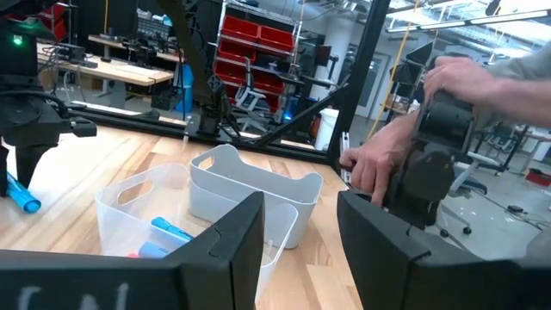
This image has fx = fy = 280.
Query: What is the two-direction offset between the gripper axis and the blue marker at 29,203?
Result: Left: 32.5 cm, down: 11.9 cm.
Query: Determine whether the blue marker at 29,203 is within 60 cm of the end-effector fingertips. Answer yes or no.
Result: Yes.
